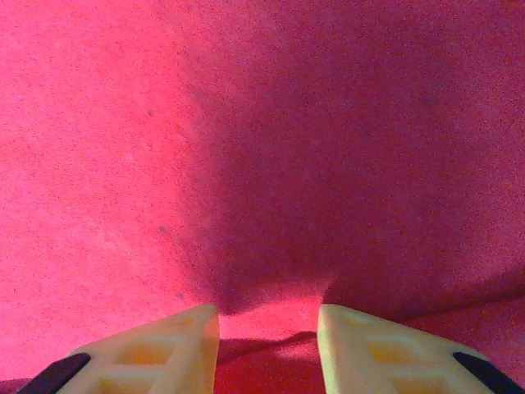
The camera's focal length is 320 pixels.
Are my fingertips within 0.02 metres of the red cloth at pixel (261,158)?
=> no
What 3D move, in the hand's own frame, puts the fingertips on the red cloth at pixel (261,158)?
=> 0.002 metres left / 0.045 metres up / 0.011 metres forward
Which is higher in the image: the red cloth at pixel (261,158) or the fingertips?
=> the red cloth at pixel (261,158)
